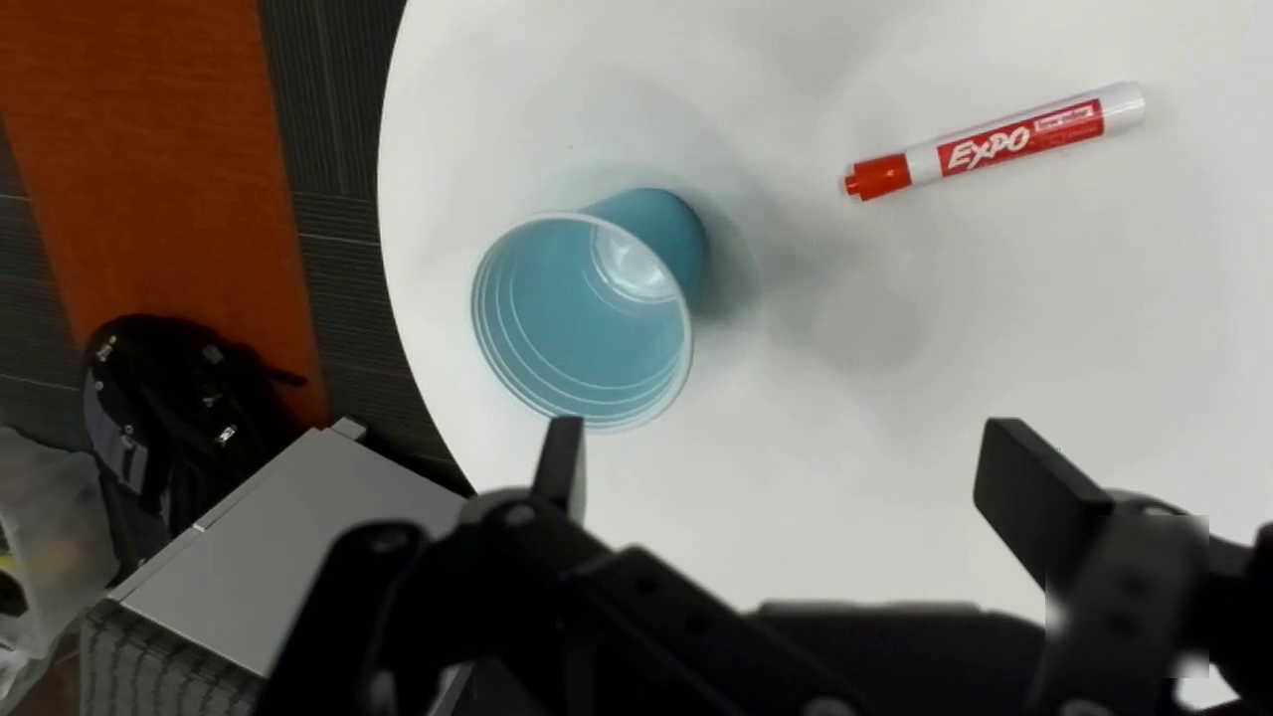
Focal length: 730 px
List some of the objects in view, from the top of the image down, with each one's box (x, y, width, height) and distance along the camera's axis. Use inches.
red Expo marker: [844, 82, 301, 119]; 11.8 in
blue plastic cup: [471, 188, 235, 244]; 14.3 in
black backpack: [83, 314, 220, 222]; 49.4 in
clear plastic bin: [0, 427, 118, 231]; 60.6 in

